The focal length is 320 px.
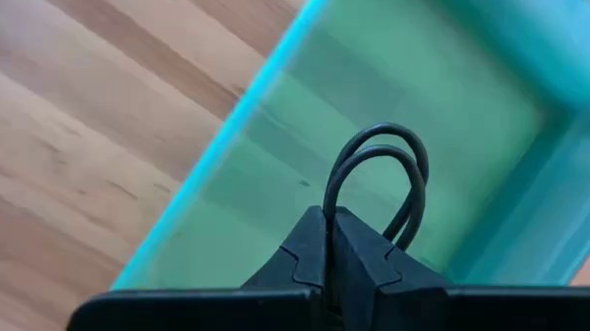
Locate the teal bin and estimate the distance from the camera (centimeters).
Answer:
[414, 104], 20.0 centimeters

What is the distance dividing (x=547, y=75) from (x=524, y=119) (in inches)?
1.41

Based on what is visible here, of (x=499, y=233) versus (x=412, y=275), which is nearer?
(x=412, y=275)

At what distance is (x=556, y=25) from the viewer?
0.149 m

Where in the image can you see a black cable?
(379, 150)

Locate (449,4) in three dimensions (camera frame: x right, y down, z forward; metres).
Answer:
(0.092, -0.096, 0.186)

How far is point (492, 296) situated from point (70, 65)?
207mm

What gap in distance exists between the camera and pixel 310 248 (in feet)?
0.243

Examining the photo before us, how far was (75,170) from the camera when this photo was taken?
0.178 meters

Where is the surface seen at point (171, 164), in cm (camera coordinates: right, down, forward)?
(-7.1, -0.1, 18.6)

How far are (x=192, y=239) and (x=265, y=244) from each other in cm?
4.4

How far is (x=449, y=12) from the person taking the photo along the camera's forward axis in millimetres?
189

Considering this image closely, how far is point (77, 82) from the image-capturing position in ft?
0.564

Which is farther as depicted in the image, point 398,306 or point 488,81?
point 488,81

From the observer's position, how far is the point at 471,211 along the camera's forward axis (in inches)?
8.45

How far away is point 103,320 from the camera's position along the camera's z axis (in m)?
0.035

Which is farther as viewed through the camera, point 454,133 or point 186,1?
point 454,133

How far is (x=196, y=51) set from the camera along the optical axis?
0.588 ft

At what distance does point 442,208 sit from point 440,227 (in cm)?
1.3
